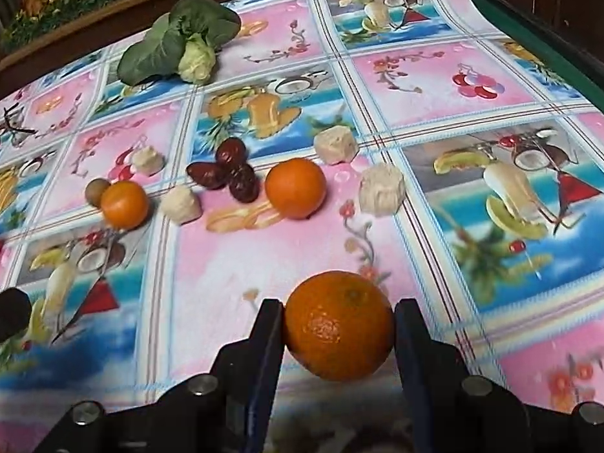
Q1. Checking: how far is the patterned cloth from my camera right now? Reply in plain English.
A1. The patterned cloth is at a depth of 0.178 m.

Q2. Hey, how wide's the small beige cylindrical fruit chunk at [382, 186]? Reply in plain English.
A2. The width of the small beige cylindrical fruit chunk at [382, 186] is 0.024 m.

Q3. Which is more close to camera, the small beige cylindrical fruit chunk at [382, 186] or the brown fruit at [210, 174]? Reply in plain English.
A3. Of the small beige cylindrical fruit chunk at [382, 186] and the brown fruit at [210, 174], the one in front from the camera's view is the small beige cylindrical fruit chunk.

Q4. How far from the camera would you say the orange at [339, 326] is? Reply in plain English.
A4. The camera is separated from the orange at [339, 326] by 0.107 m.

